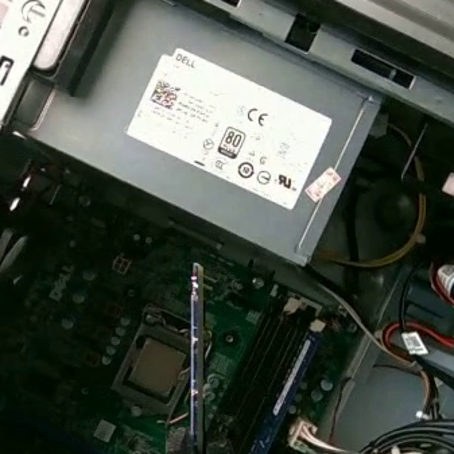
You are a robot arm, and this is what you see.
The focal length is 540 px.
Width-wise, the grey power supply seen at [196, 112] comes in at 3.0 inches.
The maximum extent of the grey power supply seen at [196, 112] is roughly 4.6 inches.
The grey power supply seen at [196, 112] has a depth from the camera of 8.9 inches.
